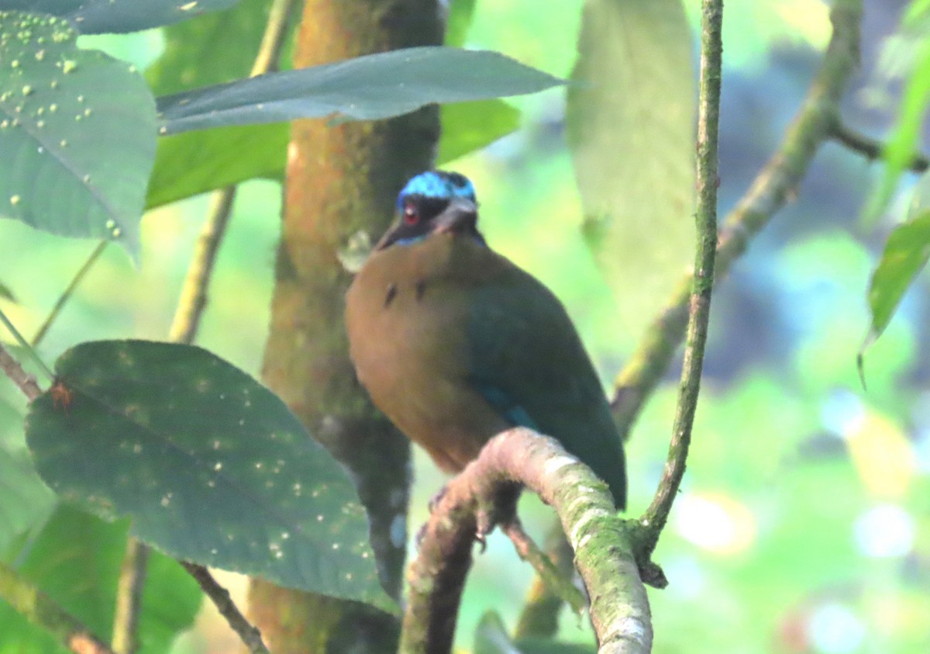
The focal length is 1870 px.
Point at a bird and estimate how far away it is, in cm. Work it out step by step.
Position in the image: (470, 338)
Opposite edges: (381, 237), (618, 509)
Apparent span = √((618 - 381)² + (509 - 237)²) = 361 px
Physical span ≈ 15.0 cm
Depth = focal length × physical span / apparent span = 1870 × 15.0 / 361 = 77.7 cm
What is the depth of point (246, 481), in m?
0.485
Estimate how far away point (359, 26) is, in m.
0.668
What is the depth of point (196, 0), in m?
0.494
